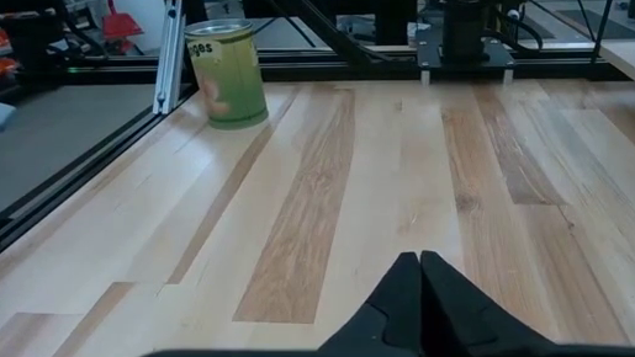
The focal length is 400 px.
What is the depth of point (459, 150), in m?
0.38
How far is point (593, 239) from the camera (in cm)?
27.0
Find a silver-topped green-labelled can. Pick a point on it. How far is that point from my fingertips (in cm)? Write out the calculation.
Where the fingertips would meet: pixel (413, 271), depth ≈ 10.9 cm
Silver-topped green-labelled can: pixel (220, 46), depth ≈ 38.5 cm
Ahead = object depth - fingertip depth = 38.5 - 10.9 = 27.6 cm
Right of the fingertips ≈ -15.9 cm
Down from the fingertips ≈ -17.1 cm
Straight-line distance = √(ahead² + right² + down²) = √(27.6² + (-15.9)² + (-17.1)²) = 36.2 cm
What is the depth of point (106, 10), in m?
3.32
